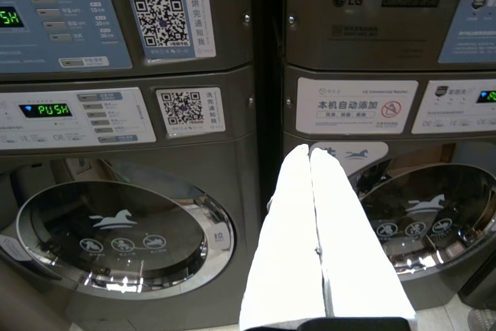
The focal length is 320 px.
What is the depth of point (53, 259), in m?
0.81
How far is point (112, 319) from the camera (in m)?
1.06
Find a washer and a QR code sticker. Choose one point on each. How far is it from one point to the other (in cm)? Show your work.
Washer: at (113, 201), depth ≈ 67.5 cm
QR code sticker: at (161, 13), depth ≈ 41.3 cm
Difference in the image plane ≈ 32.8 cm
Depth difference = 67.5 - 41.3 = 26.2 cm
Distance = √(difference in the image plane² + depth difference²) = √(32.8² + 26.2²) = 42.0 cm
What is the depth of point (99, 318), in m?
1.05
